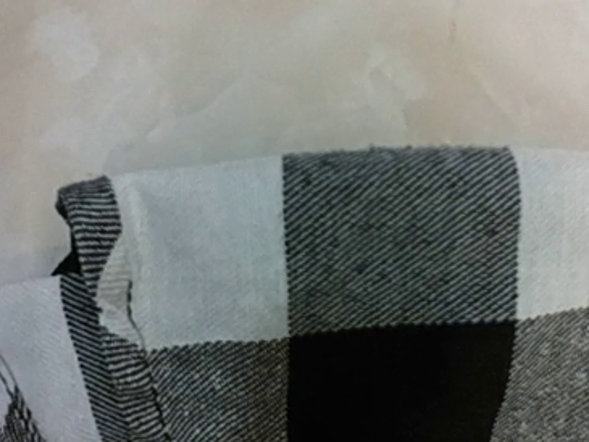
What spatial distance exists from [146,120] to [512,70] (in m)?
0.080

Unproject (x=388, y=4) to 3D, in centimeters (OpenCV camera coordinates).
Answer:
(2.0, -4.9, 11.6)

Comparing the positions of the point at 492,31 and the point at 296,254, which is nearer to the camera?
the point at 296,254

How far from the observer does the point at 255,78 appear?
115 millimetres

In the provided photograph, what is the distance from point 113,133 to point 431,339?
0.079 m

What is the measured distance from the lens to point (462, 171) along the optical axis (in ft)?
0.278

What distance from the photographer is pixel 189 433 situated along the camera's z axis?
0.281 ft

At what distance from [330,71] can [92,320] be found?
0.069 meters

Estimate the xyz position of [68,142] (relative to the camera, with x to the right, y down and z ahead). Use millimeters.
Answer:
(-51, -18, 117)

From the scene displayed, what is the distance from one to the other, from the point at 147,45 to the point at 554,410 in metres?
0.113

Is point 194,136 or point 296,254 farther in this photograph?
point 194,136

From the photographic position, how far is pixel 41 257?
11.2 cm

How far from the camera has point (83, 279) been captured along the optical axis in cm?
9.0

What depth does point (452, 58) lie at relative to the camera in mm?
111

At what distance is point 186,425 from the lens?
8.6cm

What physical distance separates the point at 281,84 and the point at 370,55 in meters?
0.020

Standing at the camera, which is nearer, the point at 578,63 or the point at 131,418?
the point at 131,418

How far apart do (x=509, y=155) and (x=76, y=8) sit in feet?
0.354

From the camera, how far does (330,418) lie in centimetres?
8.4

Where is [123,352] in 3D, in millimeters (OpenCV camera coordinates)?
(-29, 22, 88)

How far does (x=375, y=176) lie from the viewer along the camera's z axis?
87mm
